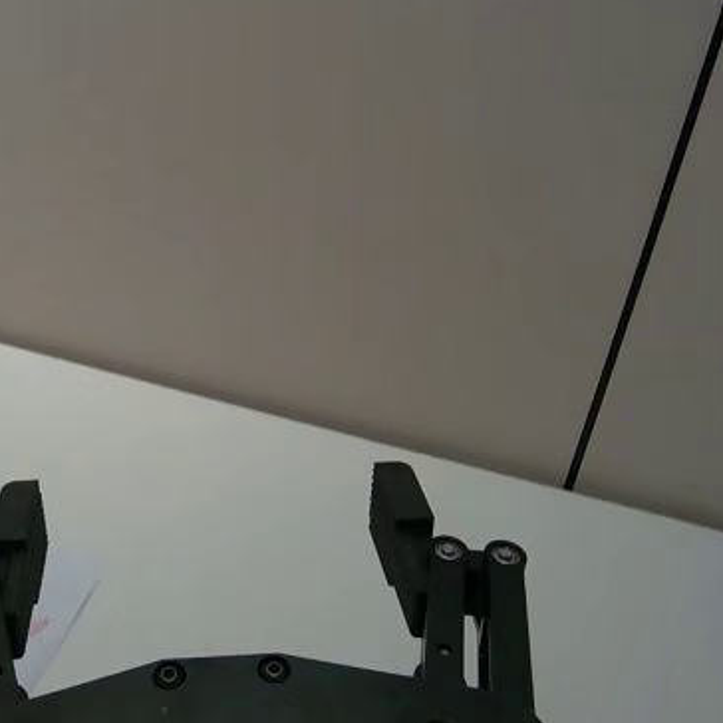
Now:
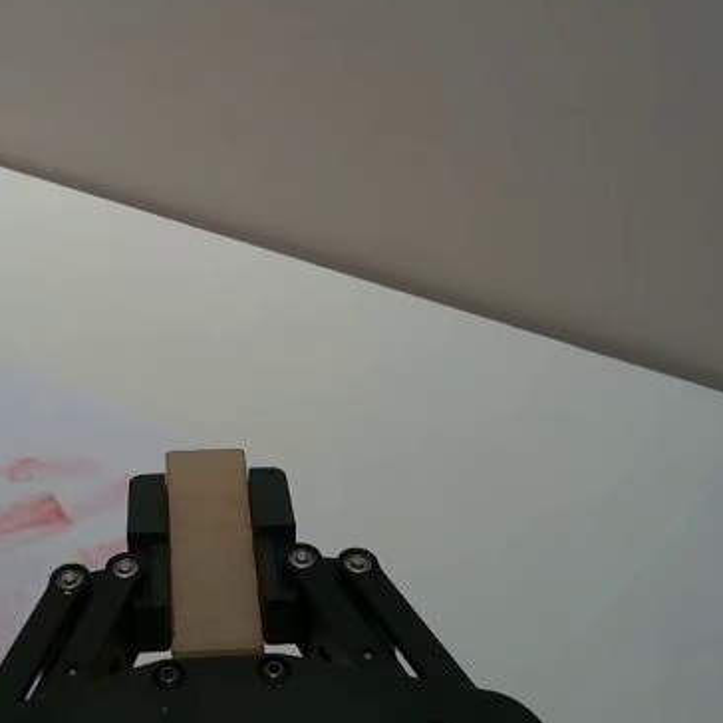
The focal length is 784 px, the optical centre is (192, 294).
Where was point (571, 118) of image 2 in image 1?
[340, 260]
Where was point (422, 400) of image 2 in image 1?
[241, 497]
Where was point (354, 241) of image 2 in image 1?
[184, 362]
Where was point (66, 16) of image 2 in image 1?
out of view
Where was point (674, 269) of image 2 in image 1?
[429, 373]
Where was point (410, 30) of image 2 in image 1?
[213, 194]
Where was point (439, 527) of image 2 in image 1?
[254, 602]
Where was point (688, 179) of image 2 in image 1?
[429, 305]
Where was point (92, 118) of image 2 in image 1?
out of view
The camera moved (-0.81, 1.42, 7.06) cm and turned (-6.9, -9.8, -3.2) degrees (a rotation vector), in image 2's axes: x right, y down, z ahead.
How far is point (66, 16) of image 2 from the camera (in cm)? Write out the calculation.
Match in image 1: out of view, so can't triangulate
Depth by eye: about 43.7 cm
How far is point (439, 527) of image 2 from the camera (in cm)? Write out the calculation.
Match in image 1: (254, 602)
Lens distortion: small
With the camera's turn undone = (254, 602) rotated by (6.9, 9.8, 3.2) degrees = (372, 510)
Shift in x = 372 - 439 = -67 px
Pixels from centre = 372 - 192 = 180 px
Depth = (focal length * move right - pixels from centre * move ahead) / shift = (784 * (-0.81) - 180 * 7.06) / (-67) = (-635.04 - 1270.8) / (-67) = -1905.84 / (-67) = 28.4 cm
